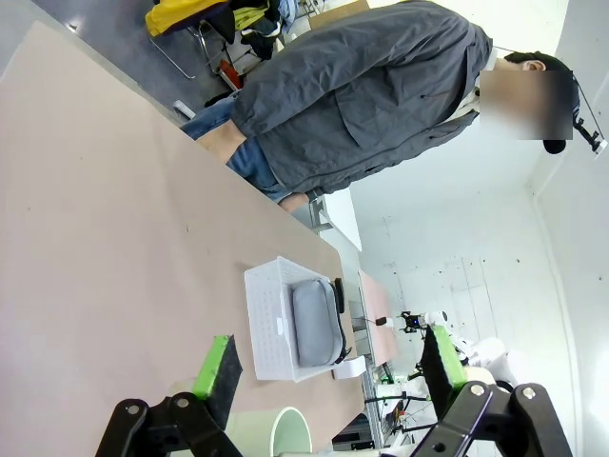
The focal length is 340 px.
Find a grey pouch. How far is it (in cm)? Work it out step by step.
Location: (318, 304)
Edges: (315, 279), (325, 365)
Apparent span = √((325 - 315)² + (365 - 279)²) = 87 px
Real span ≈ 18.5 cm
Distance from the camera = focal length × real span / apparent span = 340 × 18.5 / 87 = 72.3 cm
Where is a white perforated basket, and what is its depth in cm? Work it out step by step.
Location: (269, 281)
Edges: (285, 259), (291, 379)
Apparent span = √((291 - 285)² + (379 - 259)²) = 120 px
Real span ≈ 20.8 cm
Distance from the camera = focal length × real span / apparent span = 340 × 20.8 / 120 = 58.9 cm
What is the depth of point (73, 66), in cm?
30.9
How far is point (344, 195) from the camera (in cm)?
174.7
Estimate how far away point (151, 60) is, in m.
1.791
